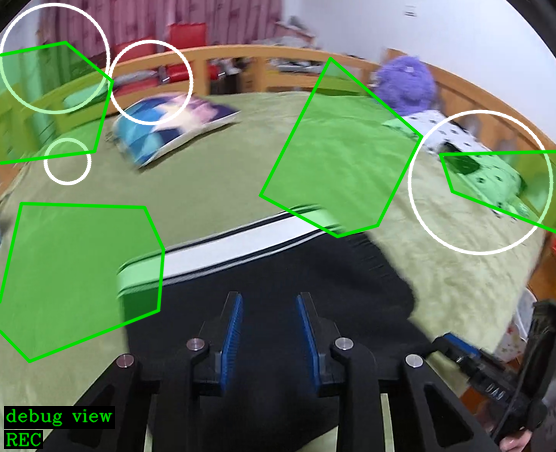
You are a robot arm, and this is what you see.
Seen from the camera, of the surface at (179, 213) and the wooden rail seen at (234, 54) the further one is the wooden rail seen at (234, 54).
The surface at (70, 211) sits 38.8cm from the camera.
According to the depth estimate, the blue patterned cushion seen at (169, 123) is 53.8cm from the camera.
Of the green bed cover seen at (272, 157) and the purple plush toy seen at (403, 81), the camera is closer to the green bed cover.
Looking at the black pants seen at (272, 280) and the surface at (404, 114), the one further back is the surface at (404, 114).
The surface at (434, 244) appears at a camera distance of 41.4cm.
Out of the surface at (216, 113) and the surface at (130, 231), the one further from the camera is the surface at (216, 113).
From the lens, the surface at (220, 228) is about 39.3cm away.
